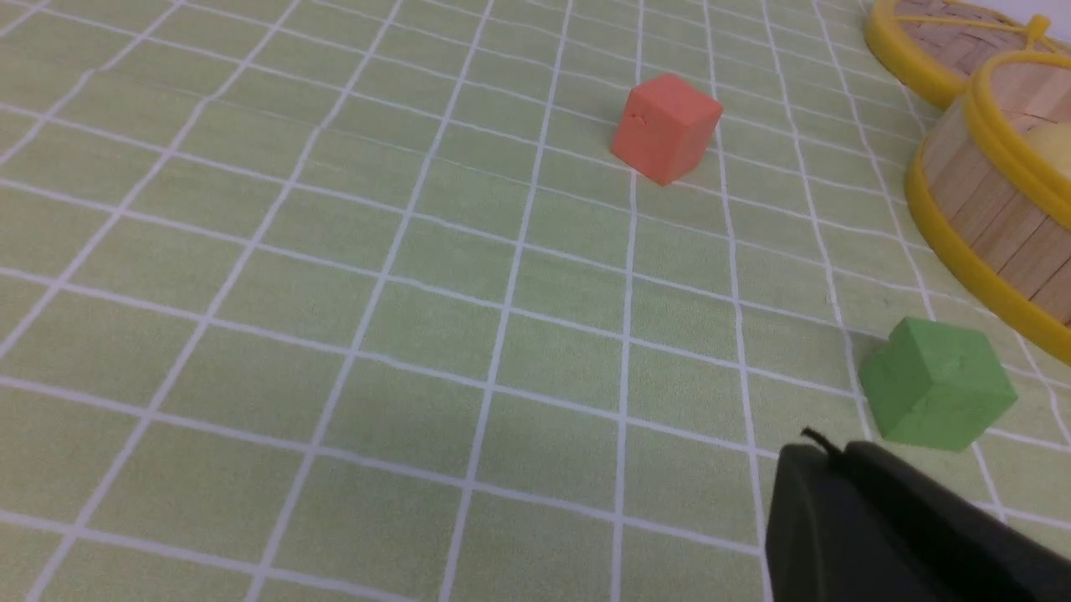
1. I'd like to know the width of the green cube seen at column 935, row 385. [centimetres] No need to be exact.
Just about 5 cm.
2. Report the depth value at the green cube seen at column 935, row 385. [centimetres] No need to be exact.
Around 27 cm.
